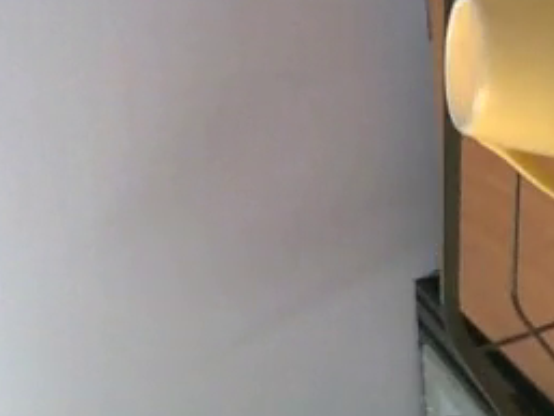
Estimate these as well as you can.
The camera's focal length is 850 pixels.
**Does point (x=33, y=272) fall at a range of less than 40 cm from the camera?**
nope

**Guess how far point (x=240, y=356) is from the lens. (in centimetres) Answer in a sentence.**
Measured from the camera, point (x=240, y=356) is 85.1 cm away.

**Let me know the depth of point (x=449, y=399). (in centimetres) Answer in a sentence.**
Point (x=449, y=399) has a depth from the camera of 81.2 cm.

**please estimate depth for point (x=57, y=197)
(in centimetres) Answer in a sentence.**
Point (x=57, y=197) has a depth from the camera of 76.6 cm.

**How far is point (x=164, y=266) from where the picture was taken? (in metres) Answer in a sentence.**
The z-distance from the camera to point (x=164, y=266) is 0.806 m.

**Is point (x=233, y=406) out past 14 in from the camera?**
yep

